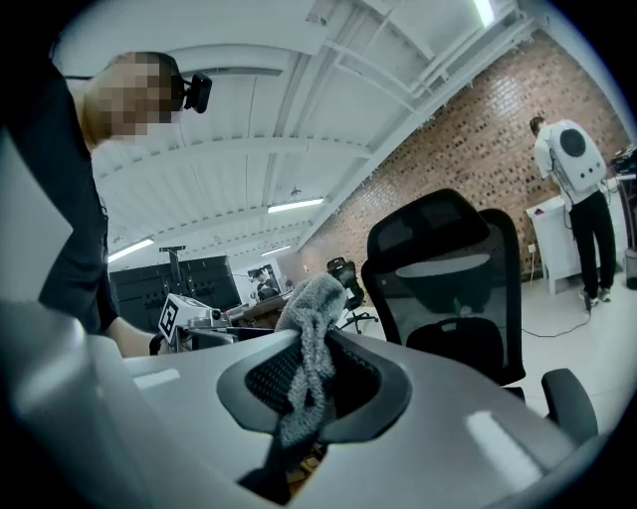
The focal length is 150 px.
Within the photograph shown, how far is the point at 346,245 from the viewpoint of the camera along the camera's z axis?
3896 mm

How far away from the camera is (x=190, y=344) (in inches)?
5.32

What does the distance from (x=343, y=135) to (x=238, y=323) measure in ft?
8.958

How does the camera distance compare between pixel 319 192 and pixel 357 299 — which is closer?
pixel 357 299

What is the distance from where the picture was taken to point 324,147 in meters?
1.992

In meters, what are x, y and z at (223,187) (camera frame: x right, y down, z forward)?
(-1.552, -1.084, 2.069)

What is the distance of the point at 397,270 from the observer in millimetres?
469

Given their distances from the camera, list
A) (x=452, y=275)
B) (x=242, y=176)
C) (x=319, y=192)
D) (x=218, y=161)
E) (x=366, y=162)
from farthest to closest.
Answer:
(x=319, y=192) → (x=366, y=162) → (x=242, y=176) → (x=218, y=161) → (x=452, y=275)

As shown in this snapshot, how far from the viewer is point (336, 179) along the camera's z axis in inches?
124.06

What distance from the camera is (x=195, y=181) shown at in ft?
5.492

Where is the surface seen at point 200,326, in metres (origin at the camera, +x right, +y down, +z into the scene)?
(-0.178, 0.108, 0.178)

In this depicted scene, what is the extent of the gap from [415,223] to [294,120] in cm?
203.0

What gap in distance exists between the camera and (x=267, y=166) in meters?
2.082

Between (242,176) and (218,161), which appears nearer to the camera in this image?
(218,161)

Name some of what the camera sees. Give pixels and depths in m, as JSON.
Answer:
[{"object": "grey cloth", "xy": [310, 303], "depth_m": 0.100}]

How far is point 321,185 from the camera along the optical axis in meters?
3.172

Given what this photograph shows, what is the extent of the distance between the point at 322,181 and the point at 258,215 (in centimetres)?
157.7

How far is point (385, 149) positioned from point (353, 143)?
0.564 metres
